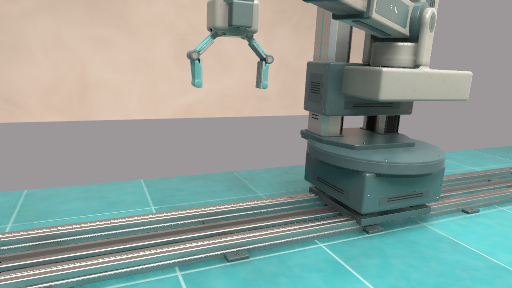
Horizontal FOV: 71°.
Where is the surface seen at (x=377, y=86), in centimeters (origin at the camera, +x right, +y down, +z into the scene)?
(33.2, -15.7, 98.0)

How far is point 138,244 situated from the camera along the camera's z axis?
914 mm

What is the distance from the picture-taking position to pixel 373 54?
107.9 centimetres

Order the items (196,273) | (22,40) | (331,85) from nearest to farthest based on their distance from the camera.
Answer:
1. (196,273)
2. (331,85)
3. (22,40)

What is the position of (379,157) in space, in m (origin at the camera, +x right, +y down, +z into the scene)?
(0.353, 0.039, 1.025)

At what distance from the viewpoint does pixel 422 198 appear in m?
1.116

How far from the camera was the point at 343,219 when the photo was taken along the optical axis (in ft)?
3.577

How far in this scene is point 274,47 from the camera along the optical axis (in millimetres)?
3135

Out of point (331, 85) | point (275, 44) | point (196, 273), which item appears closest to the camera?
point (196, 273)

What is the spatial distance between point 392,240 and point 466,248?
0.203m

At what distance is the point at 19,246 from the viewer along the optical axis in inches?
35.34

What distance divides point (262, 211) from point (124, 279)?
0.489 meters

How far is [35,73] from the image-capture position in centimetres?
245.7

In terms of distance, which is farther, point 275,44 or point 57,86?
point 275,44

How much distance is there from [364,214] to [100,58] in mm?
2265

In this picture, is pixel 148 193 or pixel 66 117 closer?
pixel 148 193

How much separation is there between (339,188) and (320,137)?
0.180 m

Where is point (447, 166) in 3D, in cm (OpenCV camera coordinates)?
(99.4, 11.7, 186.0)

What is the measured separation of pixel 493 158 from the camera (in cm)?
207.2

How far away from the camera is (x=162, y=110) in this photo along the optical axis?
2865 millimetres

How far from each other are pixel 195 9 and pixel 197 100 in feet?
2.327

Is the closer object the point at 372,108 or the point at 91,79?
the point at 372,108

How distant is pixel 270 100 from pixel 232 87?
38.6 centimetres
